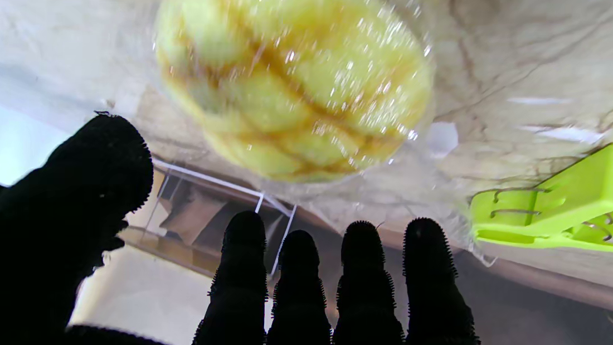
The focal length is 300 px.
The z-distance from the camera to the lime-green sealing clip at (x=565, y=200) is 0.159 metres.
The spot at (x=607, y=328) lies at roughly 0.403 metres from the camera.
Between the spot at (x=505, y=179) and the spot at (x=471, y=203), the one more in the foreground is the spot at (x=505, y=179).
